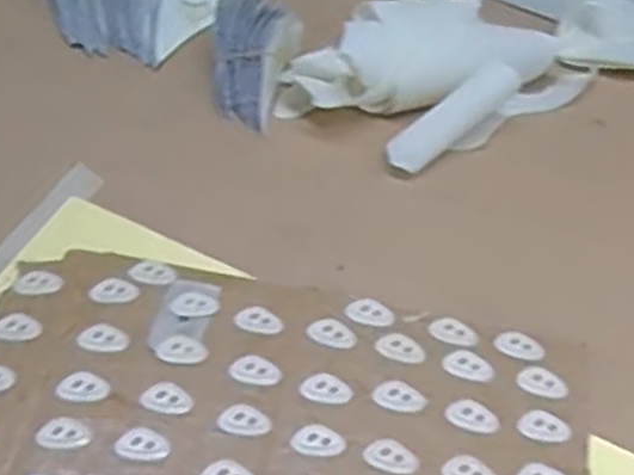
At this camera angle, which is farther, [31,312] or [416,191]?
[416,191]

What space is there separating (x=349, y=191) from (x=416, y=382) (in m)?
0.130

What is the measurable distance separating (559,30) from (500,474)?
1.106 ft

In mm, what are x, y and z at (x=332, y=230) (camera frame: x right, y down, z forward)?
(9, -4, 535)

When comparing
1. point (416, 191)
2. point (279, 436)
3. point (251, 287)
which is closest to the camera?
point (279, 436)

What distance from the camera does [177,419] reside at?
17.85 inches

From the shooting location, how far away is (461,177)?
570 mm

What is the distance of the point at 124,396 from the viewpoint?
1.501ft

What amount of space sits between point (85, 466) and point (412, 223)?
234mm

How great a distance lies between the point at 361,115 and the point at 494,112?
88 millimetres

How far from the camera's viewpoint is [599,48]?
647 mm

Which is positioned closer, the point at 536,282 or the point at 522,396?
the point at 522,396

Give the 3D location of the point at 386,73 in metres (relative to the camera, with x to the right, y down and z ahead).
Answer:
(0.044, -0.105, 0.579)

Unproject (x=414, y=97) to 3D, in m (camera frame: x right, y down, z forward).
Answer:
(0.063, -0.091, 0.588)

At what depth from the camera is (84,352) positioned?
46.8 centimetres

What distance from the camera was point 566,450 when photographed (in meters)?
0.466

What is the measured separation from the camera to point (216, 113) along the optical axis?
0.582m

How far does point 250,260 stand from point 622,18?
0.349m

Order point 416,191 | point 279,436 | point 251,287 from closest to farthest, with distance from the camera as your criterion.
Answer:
point 279,436 < point 251,287 < point 416,191

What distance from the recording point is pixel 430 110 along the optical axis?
0.580 m

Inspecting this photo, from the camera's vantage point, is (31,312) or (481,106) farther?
(481,106)

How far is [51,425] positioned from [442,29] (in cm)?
36.2

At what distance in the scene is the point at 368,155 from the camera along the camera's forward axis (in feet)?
1.867
